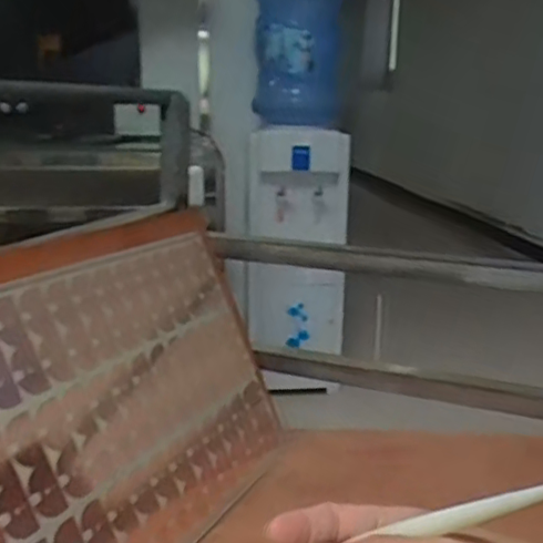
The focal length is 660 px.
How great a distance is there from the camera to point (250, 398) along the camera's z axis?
108.4 cm

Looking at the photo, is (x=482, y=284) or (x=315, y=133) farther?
(x=315, y=133)

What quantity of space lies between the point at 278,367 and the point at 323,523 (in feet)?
2.951

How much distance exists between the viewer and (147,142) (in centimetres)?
169.9

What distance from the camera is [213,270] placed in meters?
1.104

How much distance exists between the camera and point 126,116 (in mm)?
1655

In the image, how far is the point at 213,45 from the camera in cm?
191.7

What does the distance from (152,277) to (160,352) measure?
0.390 feet

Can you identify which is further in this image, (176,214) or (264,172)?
(264,172)

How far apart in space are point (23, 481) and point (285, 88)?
4.493 feet

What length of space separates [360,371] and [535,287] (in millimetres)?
315

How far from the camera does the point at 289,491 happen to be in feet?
3.345

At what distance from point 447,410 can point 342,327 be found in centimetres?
78.2

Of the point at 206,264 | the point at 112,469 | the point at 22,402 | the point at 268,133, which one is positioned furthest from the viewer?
the point at 268,133

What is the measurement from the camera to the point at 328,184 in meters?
1.796

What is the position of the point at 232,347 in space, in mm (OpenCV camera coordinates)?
(-65, 125, 1081)

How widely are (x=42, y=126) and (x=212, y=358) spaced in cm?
95.3

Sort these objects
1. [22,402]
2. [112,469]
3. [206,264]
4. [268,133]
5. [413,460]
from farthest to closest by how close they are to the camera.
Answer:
[268,133]
[206,264]
[413,460]
[112,469]
[22,402]

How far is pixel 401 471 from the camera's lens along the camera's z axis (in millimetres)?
987

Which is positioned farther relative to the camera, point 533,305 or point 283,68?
point 283,68

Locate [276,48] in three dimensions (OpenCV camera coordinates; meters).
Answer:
(0.013, -0.576, 1.719)

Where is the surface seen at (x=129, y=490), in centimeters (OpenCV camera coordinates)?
(-17.5, 26.9, 80.3)

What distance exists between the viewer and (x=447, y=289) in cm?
104.2
